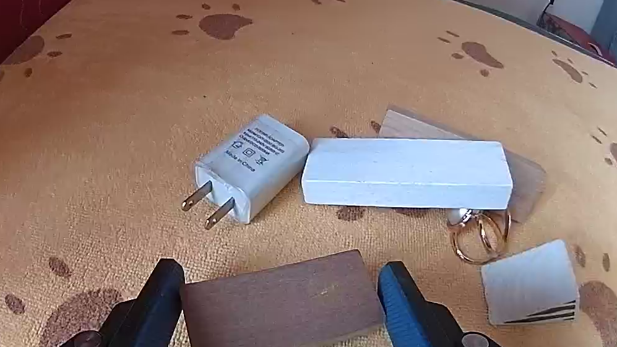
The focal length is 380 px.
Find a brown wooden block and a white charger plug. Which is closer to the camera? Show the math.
Brown wooden block: at (273, 313), depth ≈ 10.7 cm
White charger plug: at (249, 167), depth ≈ 15.2 cm
Depths: 10.7 < 15.2
Closer: brown wooden block
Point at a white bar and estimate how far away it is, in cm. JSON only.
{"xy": [400, 173], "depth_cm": 15.2}
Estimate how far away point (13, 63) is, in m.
0.224
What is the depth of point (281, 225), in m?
0.160
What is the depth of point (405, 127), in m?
0.171
